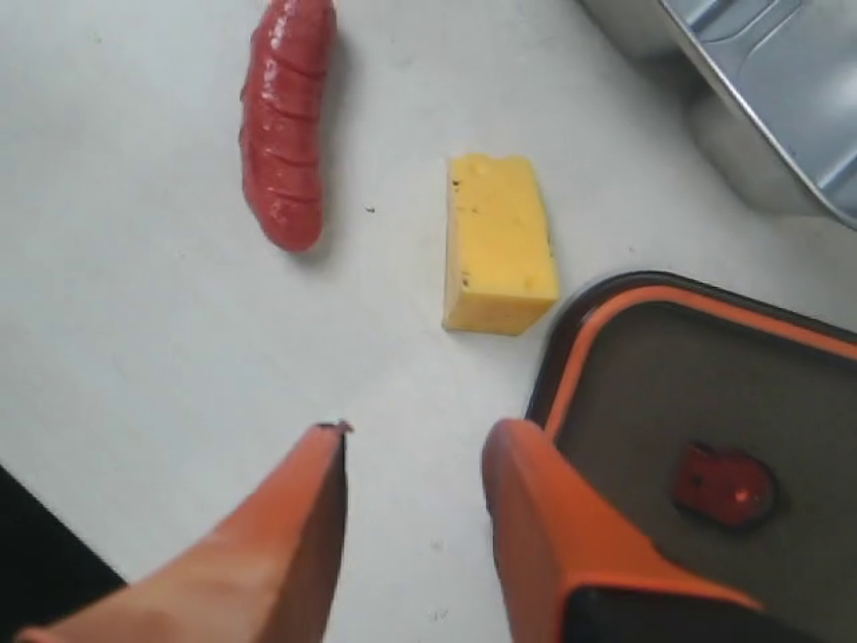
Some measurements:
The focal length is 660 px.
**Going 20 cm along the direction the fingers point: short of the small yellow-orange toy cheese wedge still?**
No

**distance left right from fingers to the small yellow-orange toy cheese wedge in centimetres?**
Right by 2.8 cm

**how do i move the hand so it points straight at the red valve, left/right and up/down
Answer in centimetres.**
Right by 12.3 cm, down by 9.8 cm

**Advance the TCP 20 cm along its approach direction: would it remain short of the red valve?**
No

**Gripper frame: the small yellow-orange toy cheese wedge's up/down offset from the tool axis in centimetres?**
Up by 0.8 cm

